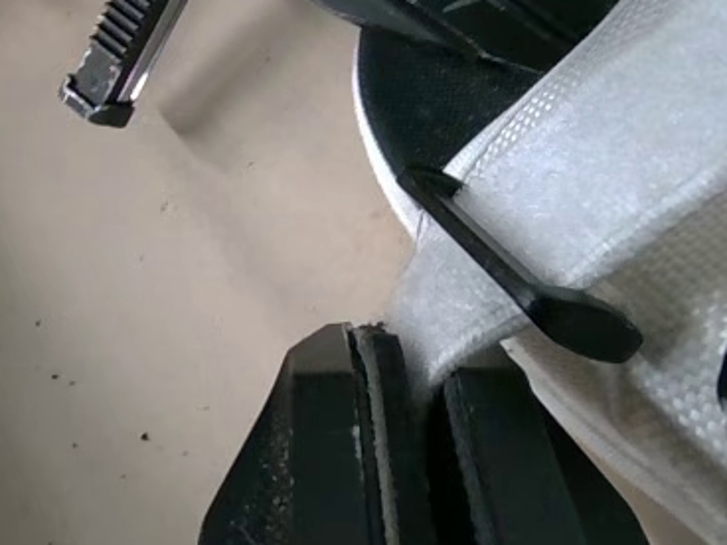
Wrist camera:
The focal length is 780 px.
depth reading for the strap near (674, 131) ... 7.2cm
the point at (58, 30) depth value ... 18.9cm
farther of the point at (388, 93) and the point at (486, 316) ... the point at (388, 93)
the strap near (674, 131) ↔ the point at (575, 68) distance ... 1.4cm
closer to camera (the point at (583, 97) vs the point at (226, 85)) ... the point at (583, 97)
the point at (575, 68) camera depth ... 8.2cm
